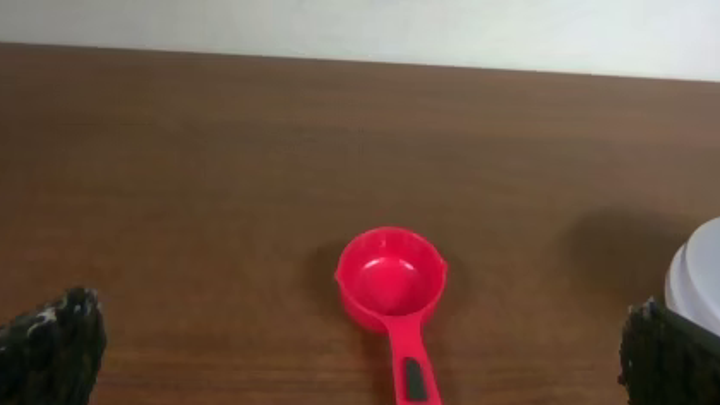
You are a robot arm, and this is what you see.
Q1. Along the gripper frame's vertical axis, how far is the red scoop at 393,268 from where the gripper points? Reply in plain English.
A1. For the arm to point straight at the red scoop at 393,268, its up/down shift in the end effector's frame is 14.2cm down.

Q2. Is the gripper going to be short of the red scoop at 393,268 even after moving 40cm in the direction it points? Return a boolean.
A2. False

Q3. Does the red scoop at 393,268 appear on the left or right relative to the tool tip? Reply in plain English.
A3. To reach the red scoop at 393,268, the hand has to go right.

